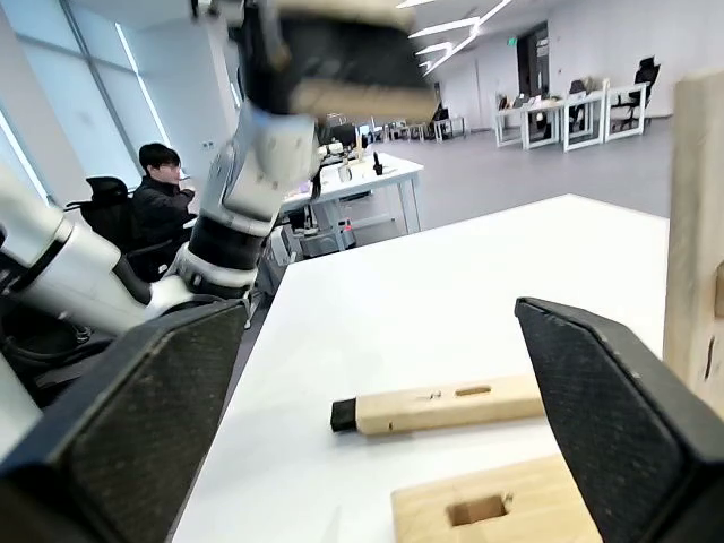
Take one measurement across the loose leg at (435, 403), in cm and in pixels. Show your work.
Actual span: about 3.4 cm
Edge pixels: (433, 387), (438, 427)
Span in pixels = sqrt((438 - 433)^2 + (427 - 387)^2) = 40 px
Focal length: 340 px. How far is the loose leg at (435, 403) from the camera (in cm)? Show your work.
Depth = focal length * actual span / span in pixels = 340 * 3.4 / 40 = 28.9 cm
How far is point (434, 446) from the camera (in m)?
0.285
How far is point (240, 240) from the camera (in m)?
0.307
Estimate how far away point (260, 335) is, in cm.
54.2
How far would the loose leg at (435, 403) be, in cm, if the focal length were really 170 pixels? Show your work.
Depth = focal length * actual span / span in pixels = 170 * 3.4 / 40 = 14.4 cm
